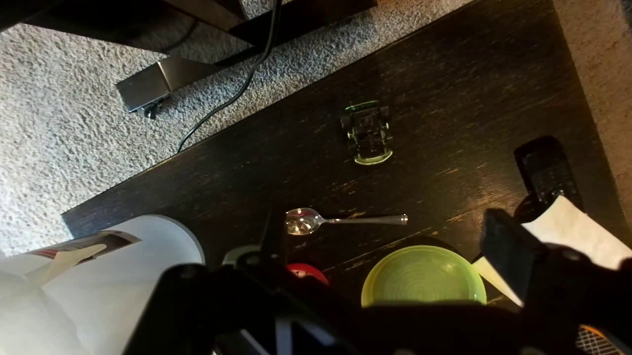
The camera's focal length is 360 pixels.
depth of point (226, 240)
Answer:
Close to 58.9 centimeters.
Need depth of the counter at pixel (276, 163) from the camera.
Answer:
54.8 centimeters or so.
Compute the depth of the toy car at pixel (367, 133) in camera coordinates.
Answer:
Its depth is about 52.4 centimeters.
